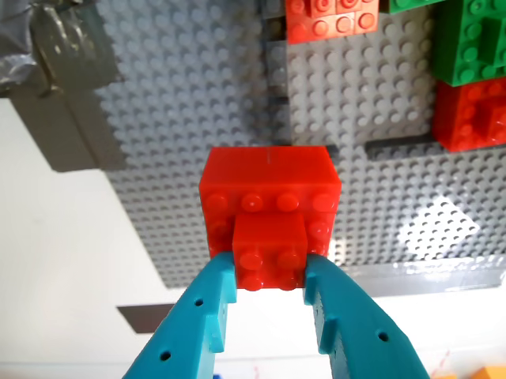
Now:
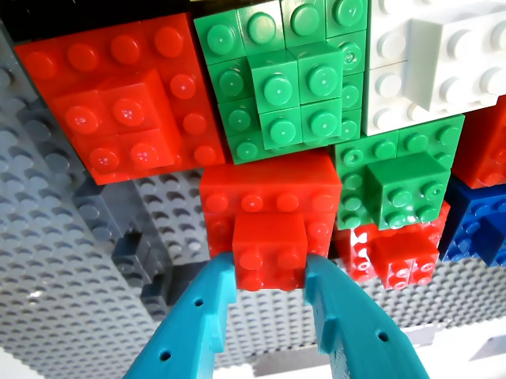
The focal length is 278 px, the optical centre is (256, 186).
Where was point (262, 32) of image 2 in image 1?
out of view
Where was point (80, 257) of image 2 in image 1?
[226, 131]
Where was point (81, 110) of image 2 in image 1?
out of view
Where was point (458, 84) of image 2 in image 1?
out of view
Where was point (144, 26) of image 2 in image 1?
out of view
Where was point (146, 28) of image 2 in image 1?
out of view
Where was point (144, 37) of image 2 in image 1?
out of view
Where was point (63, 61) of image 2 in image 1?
out of view
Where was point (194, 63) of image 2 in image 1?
out of view
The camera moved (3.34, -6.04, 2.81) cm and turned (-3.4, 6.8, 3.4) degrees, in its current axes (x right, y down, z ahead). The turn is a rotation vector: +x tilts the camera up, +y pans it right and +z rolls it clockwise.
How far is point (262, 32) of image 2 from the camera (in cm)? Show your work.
Same point in image 1: out of view, so can't triangulate
Estimated depth ≈ 5.0 cm
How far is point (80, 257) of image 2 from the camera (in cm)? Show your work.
Same point in image 1: (226, 131)
Lens distortion: small
Without the rotation = (226, 131) rotated by (3.4, -6.8, -3.4) degrees = (188, 115)
Shift in y = 115 − 257 = -142 px
Pixels from centre = 115 − 186 = -71 px
Depth = (focal length × move down − pixels from centre × move ahead) ÷ shift = (278 × (-6.04) − (-71) × 2.81) ÷ (-142) = (-1679.12 − (-199.51)) ÷ (-142) = -1479.61 ÷ (-142) = 10.4 cm
